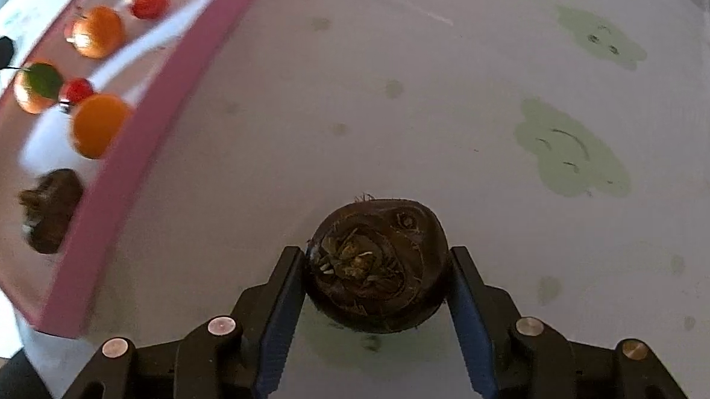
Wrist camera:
- Going to the smooth orange at (99,118) after the wrinkled dark fruit at (376,259), would the gripper head right or left?
= left
- Making a collage where they overlap and the real depth order is kept, which of the smooth orange at (99,118) or the wrinkled dark fruit at (376,259) goes behind?
= the smooth orange
- Is pulling the smooth orange at (99,118) to the left in the photo a way to move it away from the wrinkled dark fruit at (376,259)?
= yes
- Suppose the smooth orange at (99,118) and the wrinkled dark fruit at (376,259) traded spots. Would the smooth orange at (99,118) then be farther from the camera than the wrinkled dark fruit at (376,259)?
= no
- Should someone behind the camera, looking the same way, grab the pink-rimmed tray at (163,71) with their left or right hand to avoid reaching across their body?
= left
- Suppose the planner mirrors the frame horizontally. Which side, right or left, holds the pink-rimmed tray at (163,71)?
= right
